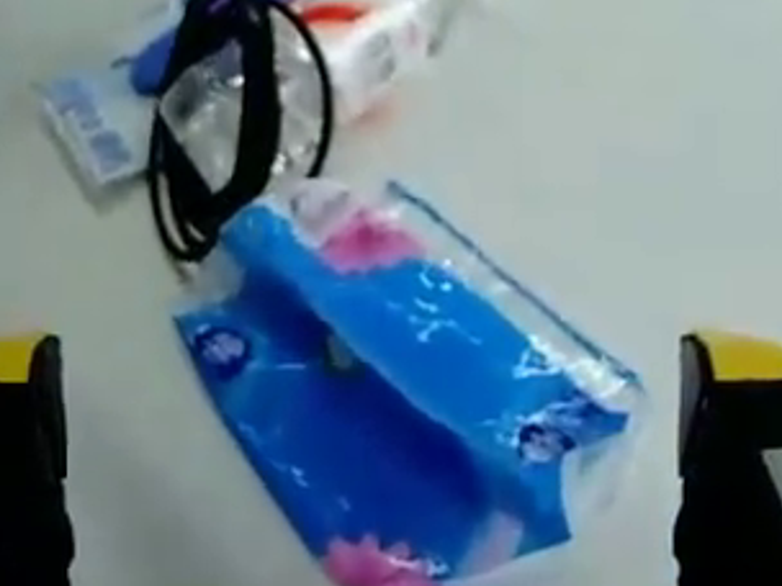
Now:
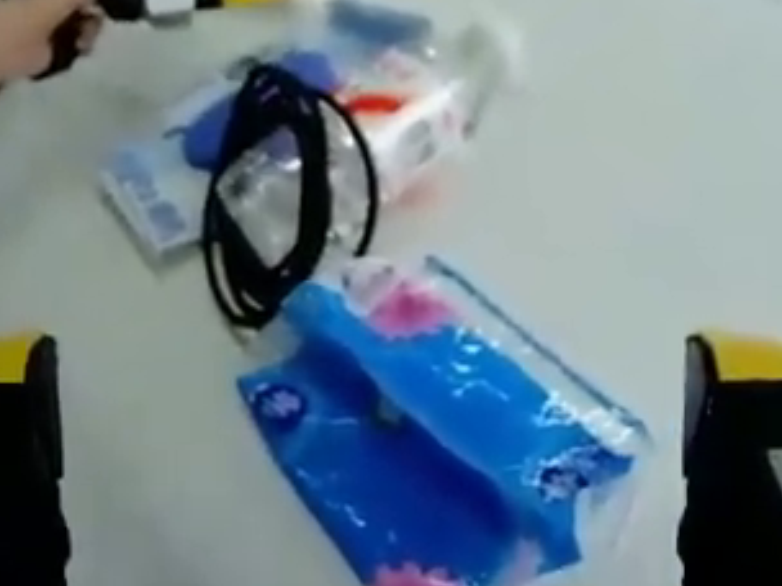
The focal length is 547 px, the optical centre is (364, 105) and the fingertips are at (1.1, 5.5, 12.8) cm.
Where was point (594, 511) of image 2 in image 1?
[583, 475]
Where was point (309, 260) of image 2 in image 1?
[256, 185]
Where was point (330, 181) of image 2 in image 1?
[280, 96]
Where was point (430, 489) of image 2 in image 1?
[392, 449]
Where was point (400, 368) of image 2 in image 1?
[354, 306]
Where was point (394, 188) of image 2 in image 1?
[352, 108]
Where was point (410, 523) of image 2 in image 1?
[367, 488]
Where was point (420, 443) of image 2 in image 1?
[379, 394]
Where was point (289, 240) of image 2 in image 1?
[231, 160]
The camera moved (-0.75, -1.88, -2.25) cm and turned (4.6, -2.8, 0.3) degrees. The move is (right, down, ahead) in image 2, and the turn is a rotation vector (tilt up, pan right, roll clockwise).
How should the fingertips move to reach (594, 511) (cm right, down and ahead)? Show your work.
In image 1: (583, 475)
Lens distortion: too large to triangulate
Estimated depth ≈ 13.3 cm
Right of the camera ≈ 7.7 cm
Down from the camera ≈ 13.6 cm
Offset = (right, down, depth) - fingertips = (7.7, 13.6, 13.3) - (1.1, 5.5, 12.8) = (6.6, 8.1, 0.5) cm
Between the fingers? no
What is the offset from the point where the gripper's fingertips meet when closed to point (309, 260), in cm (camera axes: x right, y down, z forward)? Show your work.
In image 1: (256, 185)
Lens distortion: too large to triangulate
Estimated depth ≈ 20.6 cm
Right of the camera ≈ -2.1 cm
Down from the camera ≈ 6.0 cm
Offset = (right, down, depth) - fingertips = (-2.1, 6.0, 20.6) - (1.1, 5.5, 12.8) = (-3.2, 0.5, 7.8) cm
Between the fingers? no
